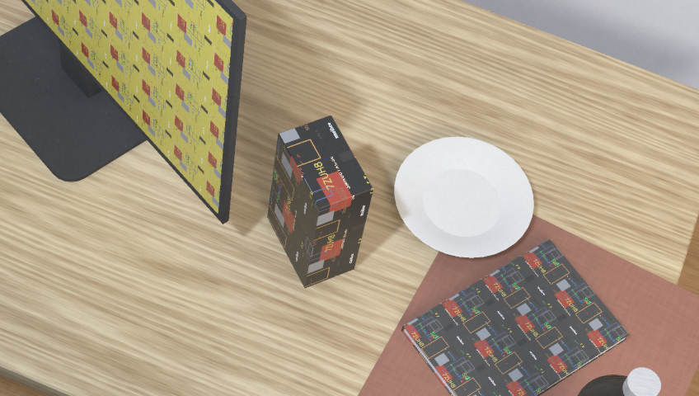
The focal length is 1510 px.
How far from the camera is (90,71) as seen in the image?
66.41 inches

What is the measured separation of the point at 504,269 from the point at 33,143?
559 mm

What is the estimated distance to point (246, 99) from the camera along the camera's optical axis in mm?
1809

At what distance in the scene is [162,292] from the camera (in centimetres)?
166.2

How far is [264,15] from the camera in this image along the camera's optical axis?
187.8 centimetres

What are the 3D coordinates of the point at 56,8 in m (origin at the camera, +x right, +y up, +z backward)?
(-0.323, 0.209, -1.664)

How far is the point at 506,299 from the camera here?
5.549ft

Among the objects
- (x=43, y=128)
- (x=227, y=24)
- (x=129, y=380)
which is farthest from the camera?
(x=43, y=128)

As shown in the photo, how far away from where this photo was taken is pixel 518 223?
5.716ft

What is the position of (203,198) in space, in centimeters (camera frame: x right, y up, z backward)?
(-15.8, 0.0, -162.3)

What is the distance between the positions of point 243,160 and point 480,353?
0.361 m

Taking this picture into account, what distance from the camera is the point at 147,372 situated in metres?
1.611

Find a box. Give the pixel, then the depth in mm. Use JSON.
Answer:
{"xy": [318, 200], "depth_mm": 1541}

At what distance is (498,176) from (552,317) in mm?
192

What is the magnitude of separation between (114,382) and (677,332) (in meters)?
0.633

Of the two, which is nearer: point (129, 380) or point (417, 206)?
point (129, 380)

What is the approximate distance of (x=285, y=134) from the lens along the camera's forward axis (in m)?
1.579

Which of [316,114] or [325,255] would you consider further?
[316,114]
